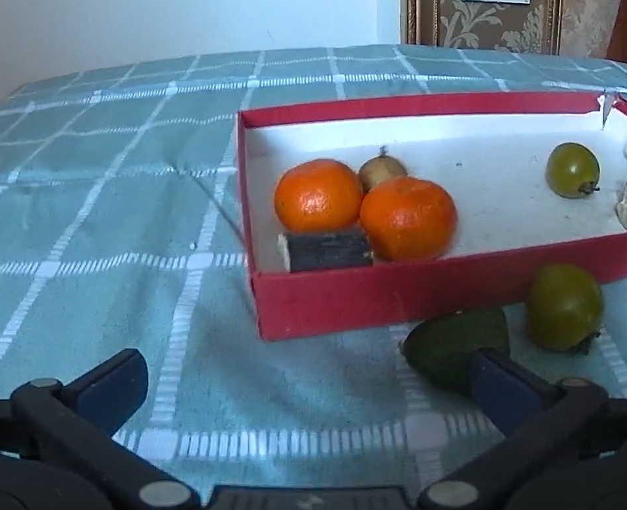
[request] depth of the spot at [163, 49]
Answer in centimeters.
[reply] 79.6 cm.
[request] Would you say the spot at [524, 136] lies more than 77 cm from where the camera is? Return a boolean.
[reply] False
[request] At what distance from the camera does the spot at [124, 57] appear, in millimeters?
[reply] 782 mm.
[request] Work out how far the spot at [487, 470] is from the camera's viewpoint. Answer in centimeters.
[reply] 6.7 cm.
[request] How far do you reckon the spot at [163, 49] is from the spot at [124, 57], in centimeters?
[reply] 7.4 cm.
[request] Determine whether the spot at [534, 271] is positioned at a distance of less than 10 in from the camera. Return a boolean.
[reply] True
